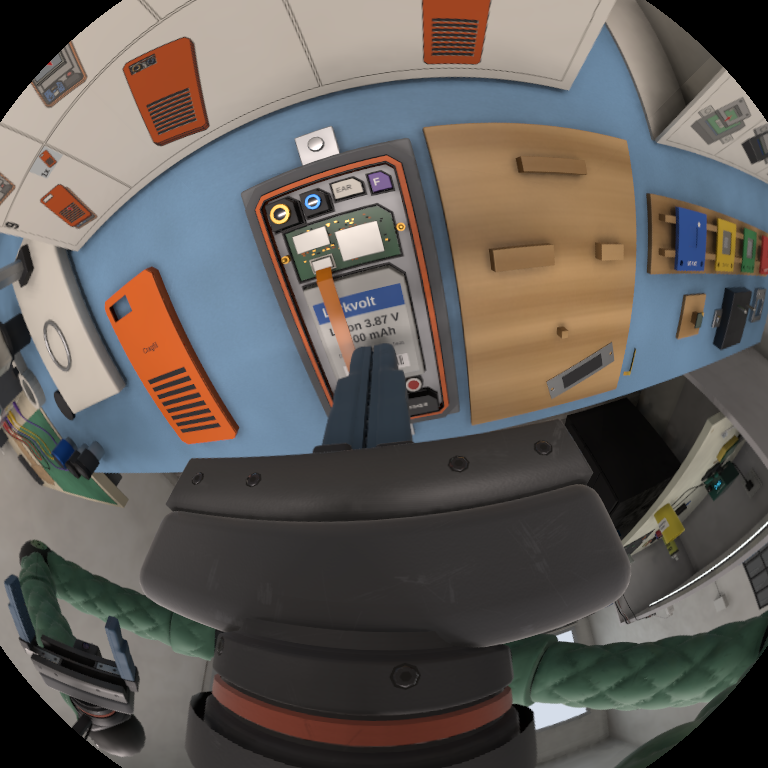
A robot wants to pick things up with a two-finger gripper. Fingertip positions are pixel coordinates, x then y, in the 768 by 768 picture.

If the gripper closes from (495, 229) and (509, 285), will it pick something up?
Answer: Yes

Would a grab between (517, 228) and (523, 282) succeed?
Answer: Yes

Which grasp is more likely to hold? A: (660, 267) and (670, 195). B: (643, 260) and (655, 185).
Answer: A

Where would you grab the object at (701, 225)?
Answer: [[677, 278], [678, 195]]

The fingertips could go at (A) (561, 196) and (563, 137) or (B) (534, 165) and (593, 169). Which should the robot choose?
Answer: A

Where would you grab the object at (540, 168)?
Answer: [[546, 142], [554, 189]]

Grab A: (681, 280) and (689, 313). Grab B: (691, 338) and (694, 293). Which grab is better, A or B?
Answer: B

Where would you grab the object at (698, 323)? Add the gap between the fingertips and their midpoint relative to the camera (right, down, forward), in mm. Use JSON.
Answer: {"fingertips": [[689, 334], [696, 297]], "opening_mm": 43, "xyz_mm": [329, -72, 159]}

